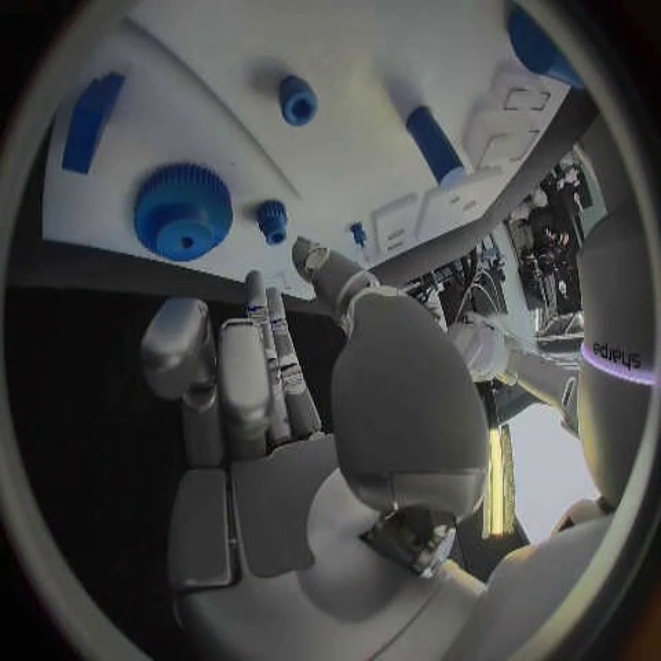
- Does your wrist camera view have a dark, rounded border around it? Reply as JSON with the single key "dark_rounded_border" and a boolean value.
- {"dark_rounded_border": true}
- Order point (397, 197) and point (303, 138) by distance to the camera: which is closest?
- Point (303, 138).
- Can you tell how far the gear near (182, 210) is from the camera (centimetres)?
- 7.2 cm.
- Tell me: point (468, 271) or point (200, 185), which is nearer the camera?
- Point (200, 185).
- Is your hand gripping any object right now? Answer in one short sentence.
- No, my hand doesn't appear to be gripping anything.
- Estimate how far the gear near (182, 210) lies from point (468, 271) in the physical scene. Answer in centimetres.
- 92.6 cm.
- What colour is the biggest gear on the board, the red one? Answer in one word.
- Blue
